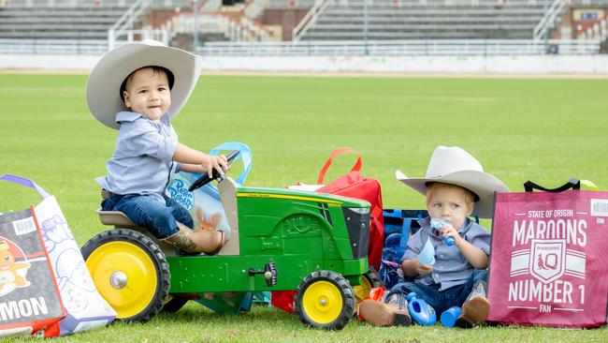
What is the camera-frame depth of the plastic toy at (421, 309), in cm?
815.5
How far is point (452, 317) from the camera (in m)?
8.033
